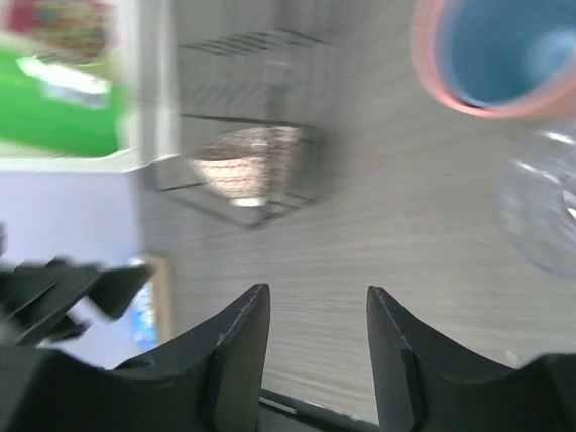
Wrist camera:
The light blue cup — how far ahead of the fingertips along the approach axis in centimeters? -> Around 17.2 cm forward.
The light blue cup, left or right of the fingertips, and how much in centimeters? -> It's 11.5 cm right.
